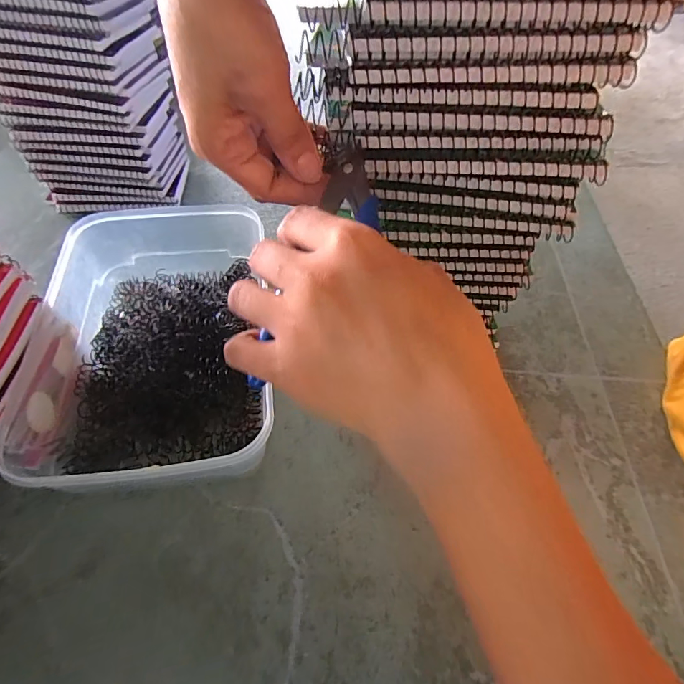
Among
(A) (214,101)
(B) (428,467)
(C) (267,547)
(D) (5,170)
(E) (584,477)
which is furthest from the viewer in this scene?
(D) (5,170)

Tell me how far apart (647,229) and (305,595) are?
2.30 meters

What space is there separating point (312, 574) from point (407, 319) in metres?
0.20

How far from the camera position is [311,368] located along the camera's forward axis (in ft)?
0.55

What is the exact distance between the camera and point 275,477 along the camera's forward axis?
305 mm

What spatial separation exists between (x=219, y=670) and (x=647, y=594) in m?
0.26

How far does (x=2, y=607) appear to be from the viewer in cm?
25.4

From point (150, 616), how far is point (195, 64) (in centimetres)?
29.7

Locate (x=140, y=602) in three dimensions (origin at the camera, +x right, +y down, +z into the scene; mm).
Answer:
(-124, 160, 262)

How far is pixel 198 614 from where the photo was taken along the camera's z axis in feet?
0.85

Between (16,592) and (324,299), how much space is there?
27.4 cm

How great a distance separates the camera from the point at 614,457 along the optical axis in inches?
12.83

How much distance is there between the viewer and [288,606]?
259 mm

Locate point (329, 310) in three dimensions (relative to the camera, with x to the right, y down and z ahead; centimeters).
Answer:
(-0.5, -1.2, 16.0)

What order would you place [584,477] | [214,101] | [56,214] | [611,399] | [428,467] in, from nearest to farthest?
[428,467] < [214,101] < [584,477] < [611,399] < [56,214]

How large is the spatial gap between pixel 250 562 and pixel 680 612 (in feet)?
0.85

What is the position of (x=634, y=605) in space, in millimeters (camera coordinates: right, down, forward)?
(175, 158, 269)

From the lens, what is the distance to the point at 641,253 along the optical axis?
1.89 metres

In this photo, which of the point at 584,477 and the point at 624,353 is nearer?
the point at 584,477

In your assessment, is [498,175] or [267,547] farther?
[267,547]

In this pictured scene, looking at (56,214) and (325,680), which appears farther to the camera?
(56,214)

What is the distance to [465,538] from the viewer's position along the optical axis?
14.9 centimetres

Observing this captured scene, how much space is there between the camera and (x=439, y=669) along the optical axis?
246 millimetres
